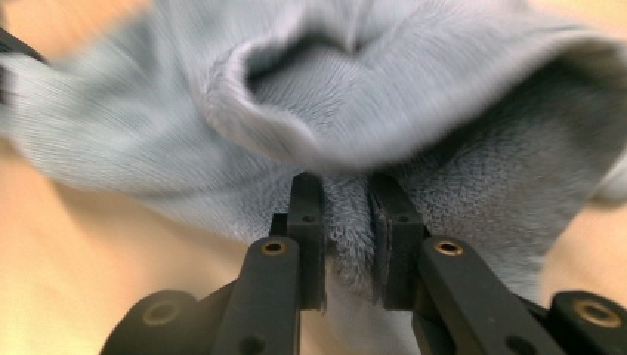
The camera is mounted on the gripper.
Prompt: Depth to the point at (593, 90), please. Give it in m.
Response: Maybe 0.097 m.

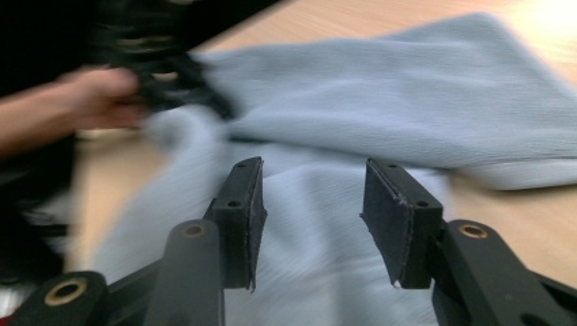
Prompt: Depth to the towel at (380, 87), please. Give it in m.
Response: Maybe 0.287 m.

